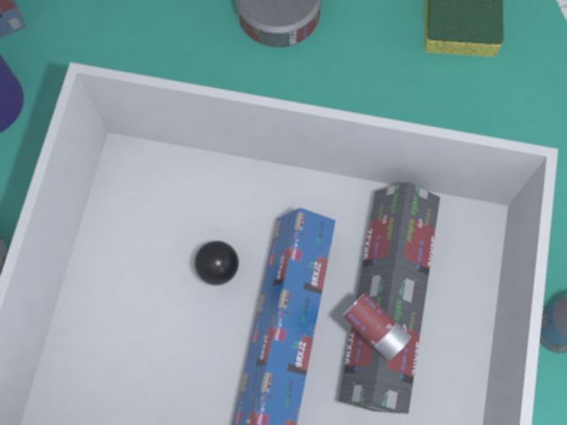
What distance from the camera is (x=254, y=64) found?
0.78 meters

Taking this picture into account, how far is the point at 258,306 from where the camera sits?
0.68 m

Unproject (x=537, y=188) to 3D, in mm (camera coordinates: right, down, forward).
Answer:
(203, -20, 630)

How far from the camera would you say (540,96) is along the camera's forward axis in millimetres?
768

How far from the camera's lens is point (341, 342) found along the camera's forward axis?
689 millimetres

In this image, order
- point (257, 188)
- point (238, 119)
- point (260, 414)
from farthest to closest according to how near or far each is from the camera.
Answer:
point (257, 188), point (238, 119), point (260, 414)

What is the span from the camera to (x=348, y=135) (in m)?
0.66

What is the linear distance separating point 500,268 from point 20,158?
460 millimetres

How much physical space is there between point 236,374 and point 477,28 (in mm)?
400

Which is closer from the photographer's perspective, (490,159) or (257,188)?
(490,159)

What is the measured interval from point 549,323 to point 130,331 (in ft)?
1.18

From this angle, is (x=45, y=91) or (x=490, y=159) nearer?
(x=490, y=159)

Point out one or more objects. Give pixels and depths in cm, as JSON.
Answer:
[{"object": "battery", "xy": [376, 326], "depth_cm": 60.9}]

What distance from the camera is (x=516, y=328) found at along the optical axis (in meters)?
0.61

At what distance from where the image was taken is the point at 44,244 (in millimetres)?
646

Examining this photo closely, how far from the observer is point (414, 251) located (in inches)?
26.22

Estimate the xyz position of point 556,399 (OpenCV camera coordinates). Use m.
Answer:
(0.234, 0.161, 0.674)

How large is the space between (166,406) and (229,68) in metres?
0.33
